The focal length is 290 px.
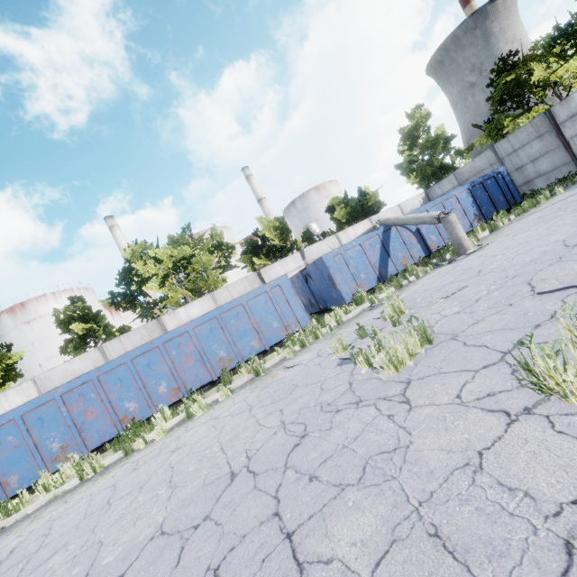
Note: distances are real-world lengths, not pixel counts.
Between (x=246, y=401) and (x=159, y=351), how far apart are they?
14.6 ft

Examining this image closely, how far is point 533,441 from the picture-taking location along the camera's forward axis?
1891 millimetres

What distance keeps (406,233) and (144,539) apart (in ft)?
41.3

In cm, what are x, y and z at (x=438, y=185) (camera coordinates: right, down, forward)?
(1115, -767, 2144)

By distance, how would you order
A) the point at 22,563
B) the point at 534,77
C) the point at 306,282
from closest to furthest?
the point at 22,563 → the point at 306,282 → the point at 534,77

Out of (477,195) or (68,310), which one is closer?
(477,195)

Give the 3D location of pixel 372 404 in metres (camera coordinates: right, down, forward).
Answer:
(0.99, 1.35, 3.37)

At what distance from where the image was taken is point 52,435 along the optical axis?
317 inches

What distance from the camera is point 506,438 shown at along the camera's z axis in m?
2.01

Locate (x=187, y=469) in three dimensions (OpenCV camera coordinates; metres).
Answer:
(-1.48, 2.67, 4.26)

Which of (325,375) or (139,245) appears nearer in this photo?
(325,375)

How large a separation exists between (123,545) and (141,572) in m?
0.80

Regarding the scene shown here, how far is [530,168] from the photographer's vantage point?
16.2 m

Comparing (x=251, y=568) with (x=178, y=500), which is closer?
(x=251, y=568)

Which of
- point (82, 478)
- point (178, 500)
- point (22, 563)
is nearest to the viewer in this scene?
point (178, 500)

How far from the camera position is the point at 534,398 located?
7.34 ft

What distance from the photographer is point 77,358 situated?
1428 centimetres

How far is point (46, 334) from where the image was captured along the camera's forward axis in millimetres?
38750

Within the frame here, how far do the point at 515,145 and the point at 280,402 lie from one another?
782 inches

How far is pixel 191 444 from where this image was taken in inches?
207

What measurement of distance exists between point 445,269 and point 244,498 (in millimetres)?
8586

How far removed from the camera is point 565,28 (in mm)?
16094

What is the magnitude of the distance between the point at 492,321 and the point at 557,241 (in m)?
3.69
